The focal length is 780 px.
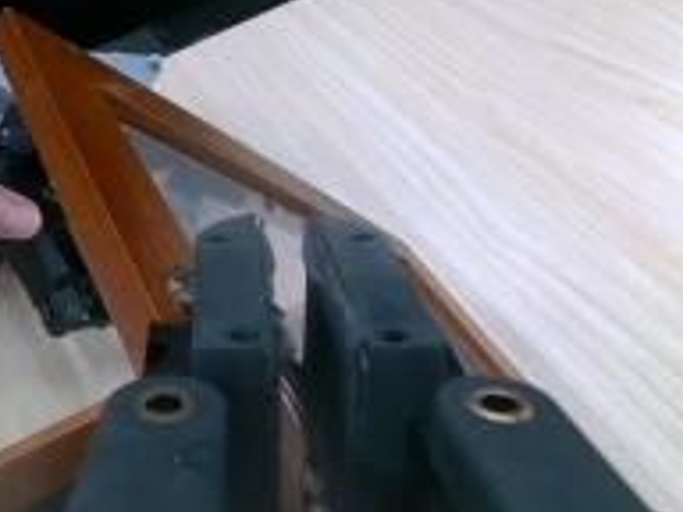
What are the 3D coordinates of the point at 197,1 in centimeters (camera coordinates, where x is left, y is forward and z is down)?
(20.6, 107.8, -36.4)

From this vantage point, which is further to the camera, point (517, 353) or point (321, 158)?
point (321, 158)

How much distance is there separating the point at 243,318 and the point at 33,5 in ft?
3.213

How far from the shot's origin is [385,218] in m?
0.422

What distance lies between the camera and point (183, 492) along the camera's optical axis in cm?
6.0

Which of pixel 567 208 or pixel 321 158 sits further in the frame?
pixel 321 158

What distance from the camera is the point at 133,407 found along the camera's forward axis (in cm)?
6.9

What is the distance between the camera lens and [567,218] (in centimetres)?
40.6

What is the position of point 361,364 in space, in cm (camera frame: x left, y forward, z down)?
(-0.2, 8.1, 1.1)

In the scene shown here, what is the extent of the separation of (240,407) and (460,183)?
0.361 meters

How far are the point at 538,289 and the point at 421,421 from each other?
30.8cm

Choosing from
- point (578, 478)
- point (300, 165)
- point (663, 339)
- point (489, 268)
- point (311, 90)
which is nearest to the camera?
point (578, 478)

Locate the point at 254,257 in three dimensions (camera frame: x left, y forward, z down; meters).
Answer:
(0.012, 0.102, 0.000)

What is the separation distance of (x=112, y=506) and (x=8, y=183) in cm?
29.8

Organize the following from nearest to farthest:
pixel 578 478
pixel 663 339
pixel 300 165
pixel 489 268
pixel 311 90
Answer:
1. pixel 578 478
2. pixel 663 339
3. pixel 489 268
4. pixel 300 165
5. pixel 311 90

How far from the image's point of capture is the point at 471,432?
0.232ft

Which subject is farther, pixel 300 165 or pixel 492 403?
pixel 300 165

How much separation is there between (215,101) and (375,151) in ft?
0.384

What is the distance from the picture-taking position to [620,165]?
0.426m

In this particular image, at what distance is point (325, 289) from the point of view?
3.67 inches

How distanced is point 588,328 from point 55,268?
23.6 cm

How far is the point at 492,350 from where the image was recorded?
335 millimetres

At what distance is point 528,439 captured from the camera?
7.0 centimetres
